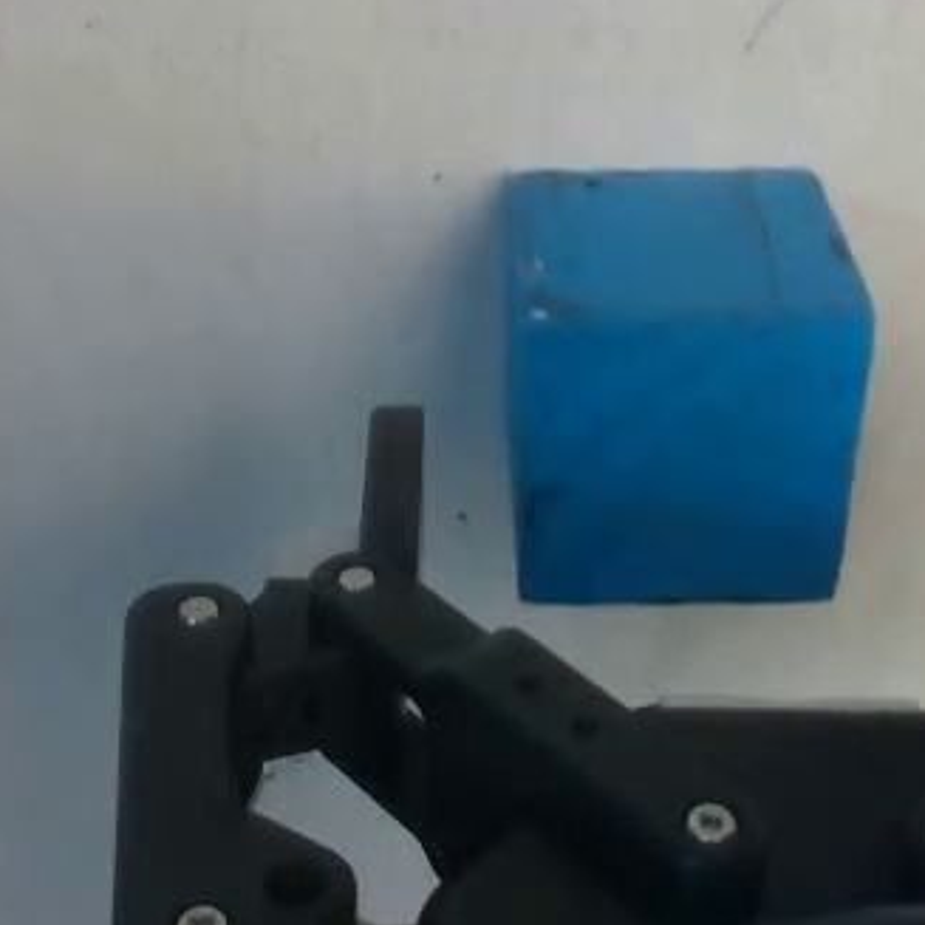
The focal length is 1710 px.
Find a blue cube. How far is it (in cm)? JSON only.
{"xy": [691, 323], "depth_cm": 23.4}
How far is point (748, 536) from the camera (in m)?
0.254
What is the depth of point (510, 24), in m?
0.258
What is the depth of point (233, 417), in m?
0.299
